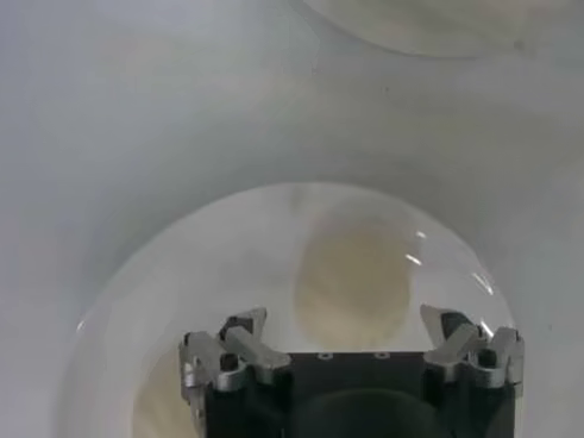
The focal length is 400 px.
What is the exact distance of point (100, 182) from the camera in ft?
0.857

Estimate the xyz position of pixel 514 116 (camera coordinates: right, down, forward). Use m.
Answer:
(0.168, -0.078, 0.284)

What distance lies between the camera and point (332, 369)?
0.152 metres

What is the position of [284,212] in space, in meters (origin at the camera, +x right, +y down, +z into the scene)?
(-0.004, -0.004, 0.261)

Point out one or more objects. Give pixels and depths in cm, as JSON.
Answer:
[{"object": "baozi", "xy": [353, 280], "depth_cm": 27.2}]

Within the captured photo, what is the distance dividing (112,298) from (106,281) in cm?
1.4

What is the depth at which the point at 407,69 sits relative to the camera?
0.275 m

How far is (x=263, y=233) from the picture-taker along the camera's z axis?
262 mm

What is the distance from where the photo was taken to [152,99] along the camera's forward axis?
26.1cm

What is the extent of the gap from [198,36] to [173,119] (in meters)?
0.056

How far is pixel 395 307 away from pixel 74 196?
0.738ft

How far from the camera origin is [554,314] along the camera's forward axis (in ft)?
0.970

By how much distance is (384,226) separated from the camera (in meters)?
0.270

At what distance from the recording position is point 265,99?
0.879 ft

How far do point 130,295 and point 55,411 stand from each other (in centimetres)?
9.0
